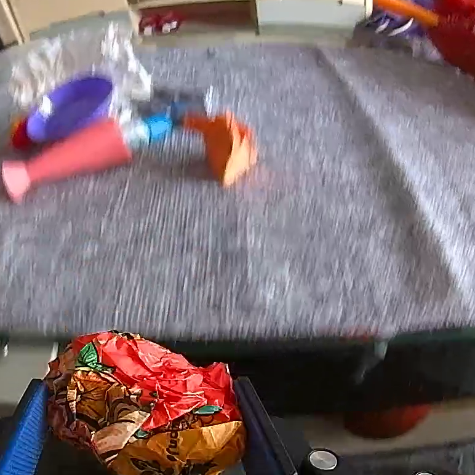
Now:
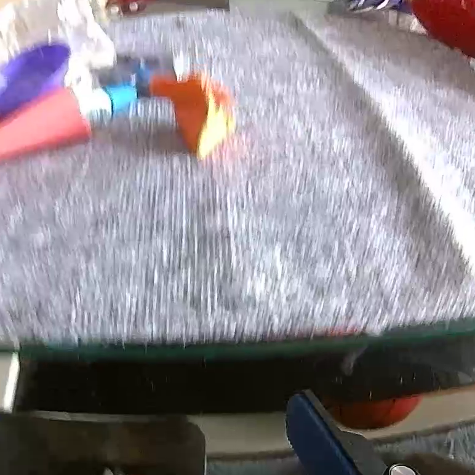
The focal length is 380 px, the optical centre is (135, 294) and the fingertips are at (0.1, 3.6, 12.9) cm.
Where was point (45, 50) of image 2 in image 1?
[89, 81]
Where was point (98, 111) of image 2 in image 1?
[137, 139]
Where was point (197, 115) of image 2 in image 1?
[224, 148]
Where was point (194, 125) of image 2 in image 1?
[220, 156]
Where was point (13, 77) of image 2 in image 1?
[61, 106]
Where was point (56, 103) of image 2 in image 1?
[101, 131]
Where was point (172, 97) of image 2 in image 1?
[202, 131]
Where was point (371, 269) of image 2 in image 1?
[366, 283]
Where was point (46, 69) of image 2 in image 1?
[91, 99]
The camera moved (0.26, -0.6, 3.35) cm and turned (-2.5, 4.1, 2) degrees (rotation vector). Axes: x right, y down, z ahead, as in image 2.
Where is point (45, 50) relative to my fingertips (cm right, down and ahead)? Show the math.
Same point in image 1: (89, 81)
Lens distortion: too large to triangulate
Depth ≈ 22.9 cm
Right of the camera ≈ -6.6 cm
Down from the camera ≈ -17.7 cm
Offset = (right, down, depth) − fingertips = (-6.6, -17.7, 22.9) − (0.1, 3.6, 12.9) = (-6.7, -21.3, 10.0) cm
Between the fingers? no
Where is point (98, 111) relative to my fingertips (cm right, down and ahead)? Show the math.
Same point in image 1: (137, 139)
Lens distortion: too large to triangulate
Depth ≈ 22.0 cm
Right of the camera ≈ -2.4 cm
Down from the camera ≈ -11.6 cm
Offset = (right, down, depth) − fingertips = (-2.4, -11.6, 22.0) − (0.1, 3.6, 12.9) = (-2.5, -15.2, 9.1) cm
Between the fingers? no
